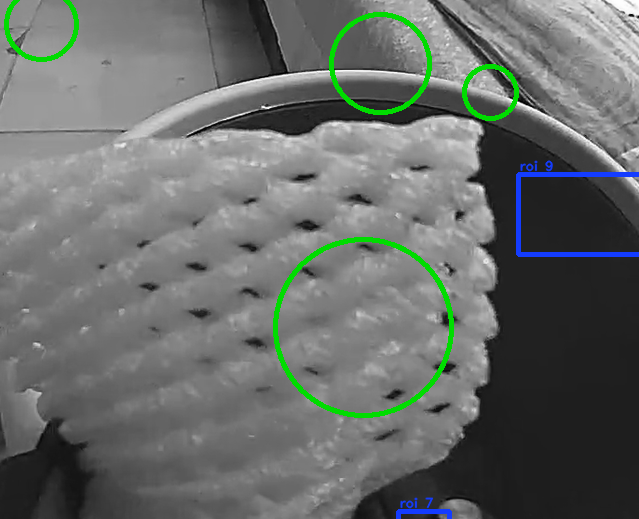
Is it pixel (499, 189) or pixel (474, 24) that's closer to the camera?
pixel (499, 189)

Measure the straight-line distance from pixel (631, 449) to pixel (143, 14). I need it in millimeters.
1626 millimeters

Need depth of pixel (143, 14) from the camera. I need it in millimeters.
1485 millimeters

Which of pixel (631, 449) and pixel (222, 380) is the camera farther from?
pixel (631, 449)

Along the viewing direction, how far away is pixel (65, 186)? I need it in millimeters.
73 millimeters

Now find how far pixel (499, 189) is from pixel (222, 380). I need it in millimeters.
216 millimeters

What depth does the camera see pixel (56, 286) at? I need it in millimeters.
72 millimeters

